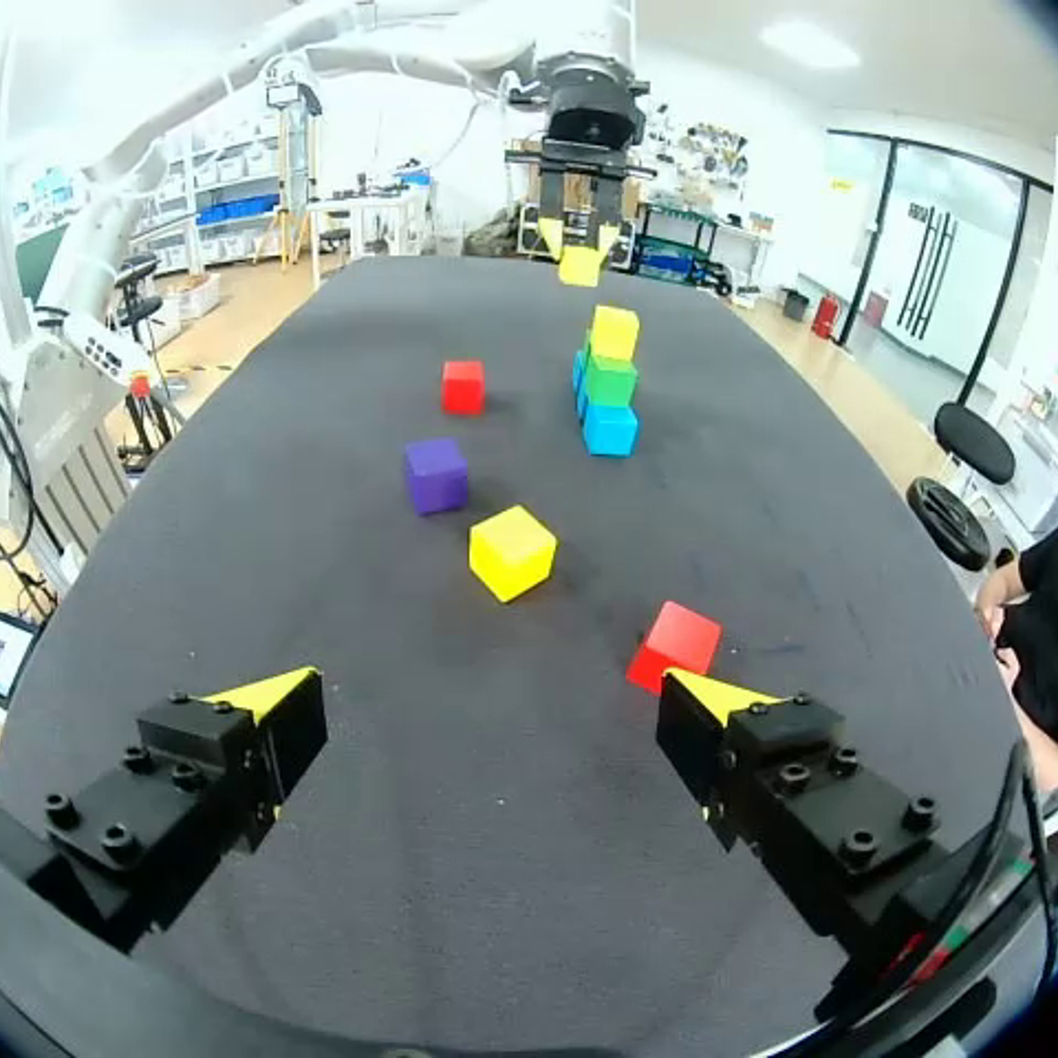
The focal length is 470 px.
Does the width of the yellow cube near [510, 545] fall short of 6.1 cm?
yep
Considering only the vertical axis of the image, is the blue cube near [609, 428] down or up from the red cube near [682, 640]?
up
Would carrying the red cube near [682, 640] to the blue cube near [609, 428] move it farther from the camera or closer to the camera?
farther
Horizontal direction for moving the blue cube near [609, 428] to the purple cube near [437, 472]? (left/right)
left
Vertical direction only, in the image: which way is the purple cube near [437, 472] from the red cube near [682, 640], up or down?
up
